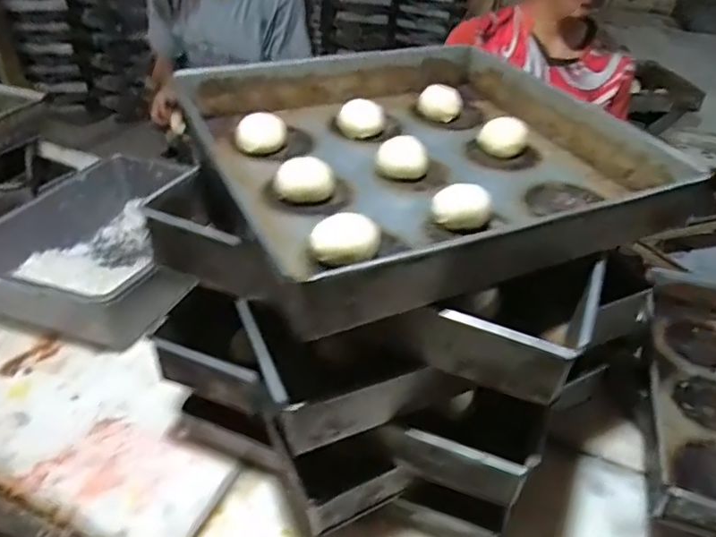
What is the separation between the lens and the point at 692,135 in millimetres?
1673

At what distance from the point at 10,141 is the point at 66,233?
0.212 m

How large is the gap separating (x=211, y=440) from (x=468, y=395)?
0.360 metres

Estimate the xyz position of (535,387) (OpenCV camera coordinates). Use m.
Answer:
(0.142, 0.095, 0.433)

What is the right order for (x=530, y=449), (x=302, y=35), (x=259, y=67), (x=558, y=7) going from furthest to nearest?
1. (x=302, y=35)
2. (x=558, y=7)
3. (x=259, y=67)
4. (x=530, y=449)

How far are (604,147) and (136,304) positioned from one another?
0.681m

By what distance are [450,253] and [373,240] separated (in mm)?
77

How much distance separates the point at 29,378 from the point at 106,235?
375 millimetres

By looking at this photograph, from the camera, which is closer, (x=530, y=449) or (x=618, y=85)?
(x=530, y=449)

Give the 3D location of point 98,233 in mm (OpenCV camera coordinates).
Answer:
(-515, -70, 1127)

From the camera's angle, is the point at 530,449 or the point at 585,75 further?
the point at 585,75

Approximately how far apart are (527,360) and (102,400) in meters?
0.622

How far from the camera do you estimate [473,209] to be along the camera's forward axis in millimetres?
497

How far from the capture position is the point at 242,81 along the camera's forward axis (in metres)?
0.669

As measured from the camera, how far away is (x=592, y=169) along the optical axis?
2.055ft

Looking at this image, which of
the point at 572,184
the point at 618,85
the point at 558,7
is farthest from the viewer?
the point at 618,85

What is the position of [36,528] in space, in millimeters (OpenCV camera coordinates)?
(-371, 301, 660)

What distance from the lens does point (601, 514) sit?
662 millimetres

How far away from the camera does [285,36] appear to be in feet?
4.769

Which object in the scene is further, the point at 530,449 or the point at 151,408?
the point at 151,408

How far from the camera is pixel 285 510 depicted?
664 millimetres

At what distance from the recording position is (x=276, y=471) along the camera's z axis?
70.6 centimetres

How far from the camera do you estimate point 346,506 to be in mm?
557
